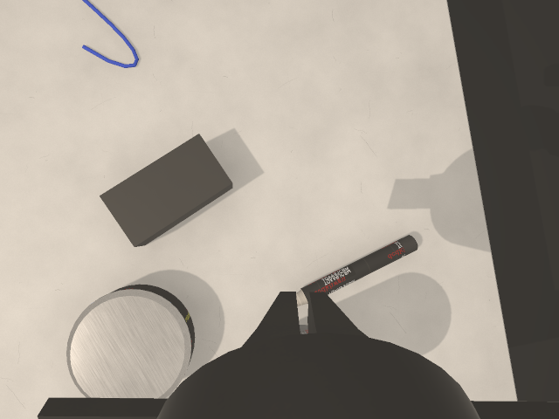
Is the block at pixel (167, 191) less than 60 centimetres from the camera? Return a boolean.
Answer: true
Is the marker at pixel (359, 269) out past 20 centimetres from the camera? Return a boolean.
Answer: true
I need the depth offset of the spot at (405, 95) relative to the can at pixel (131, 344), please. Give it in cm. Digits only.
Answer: 7.1
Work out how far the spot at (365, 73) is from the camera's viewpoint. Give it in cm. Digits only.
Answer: 34.3
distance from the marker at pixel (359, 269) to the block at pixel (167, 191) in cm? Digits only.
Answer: 16.1
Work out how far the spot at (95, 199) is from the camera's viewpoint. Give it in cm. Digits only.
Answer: 31.2
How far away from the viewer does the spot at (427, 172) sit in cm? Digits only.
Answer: 34.4
